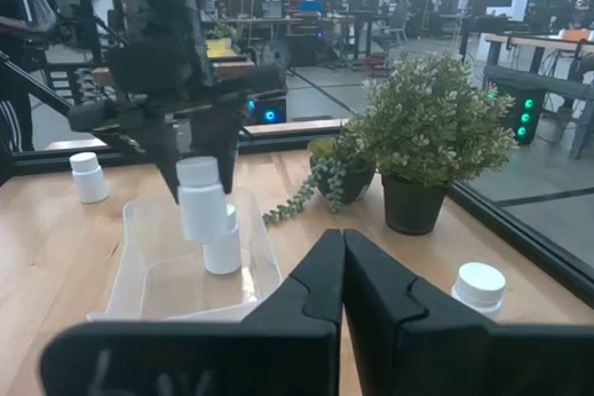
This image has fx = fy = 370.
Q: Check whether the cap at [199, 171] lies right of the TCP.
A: No
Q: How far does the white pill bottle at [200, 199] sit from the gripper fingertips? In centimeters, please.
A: About 22.8 centimeters
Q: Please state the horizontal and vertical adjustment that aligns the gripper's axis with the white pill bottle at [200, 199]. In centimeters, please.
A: 9.9 centimeters to the left, then 6.3 centimeters down
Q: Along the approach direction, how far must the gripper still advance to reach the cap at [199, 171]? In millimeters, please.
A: About 199 millimeters
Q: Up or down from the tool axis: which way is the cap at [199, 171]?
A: Down
